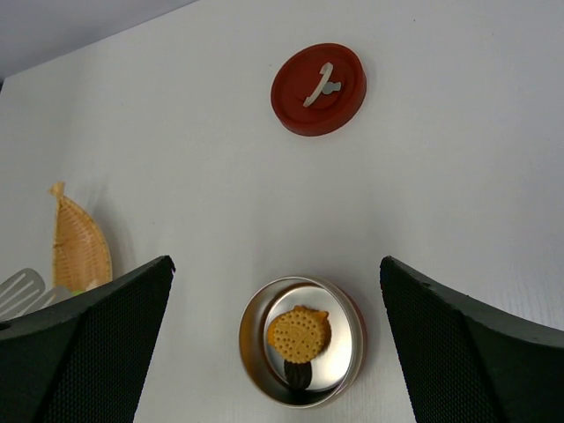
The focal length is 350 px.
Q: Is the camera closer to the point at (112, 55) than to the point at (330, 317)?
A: nope
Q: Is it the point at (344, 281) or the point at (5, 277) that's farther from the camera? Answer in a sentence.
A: I'd go with the point at (5, 277).
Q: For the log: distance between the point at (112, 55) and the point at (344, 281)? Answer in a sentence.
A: It comes to 58.8 centimetres.
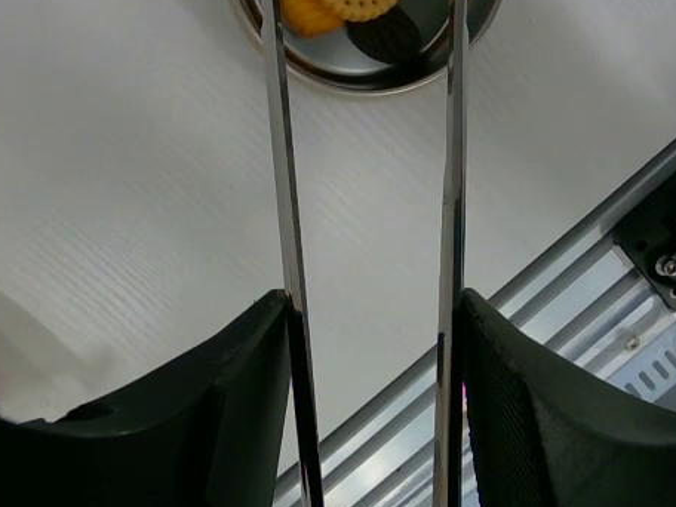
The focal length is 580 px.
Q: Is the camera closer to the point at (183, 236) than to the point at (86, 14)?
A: nope
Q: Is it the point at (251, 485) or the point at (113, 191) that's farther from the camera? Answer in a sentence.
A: I'd go with the point at (113, 191).
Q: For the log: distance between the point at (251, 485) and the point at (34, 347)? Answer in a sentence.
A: It comes to 25.8 centimetres.
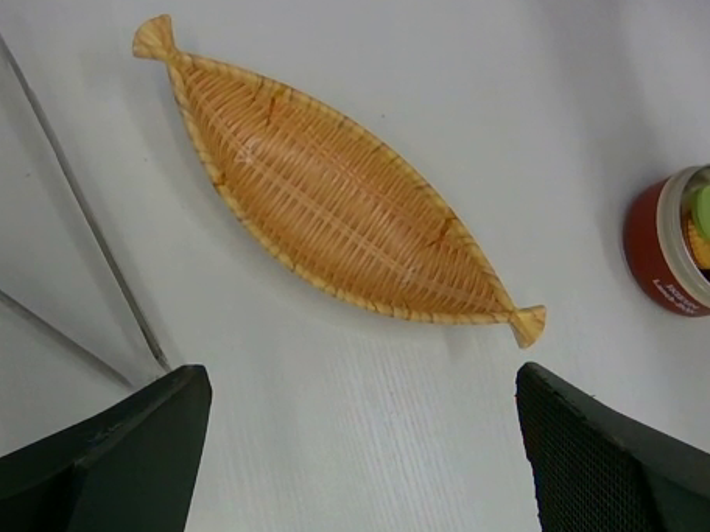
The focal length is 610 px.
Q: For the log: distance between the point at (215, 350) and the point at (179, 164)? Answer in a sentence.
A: It comes to 11.7 centimetres.
